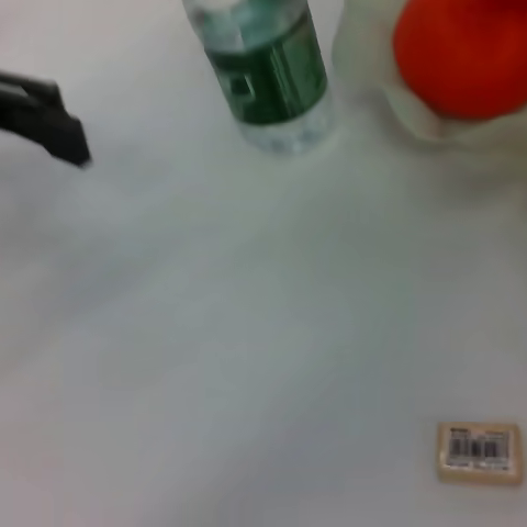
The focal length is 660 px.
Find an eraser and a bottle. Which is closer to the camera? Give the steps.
Eraser: pixel (478, 452), depth ≈ 26.8 cm
Bottle: pixel (260, 44), depth ≈ 32.8 cm
Comparison: 26.8 < 32.8
Closer to the camera: eraser
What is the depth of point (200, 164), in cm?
41.4
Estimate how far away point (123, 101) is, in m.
0.471
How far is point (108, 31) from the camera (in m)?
0.526
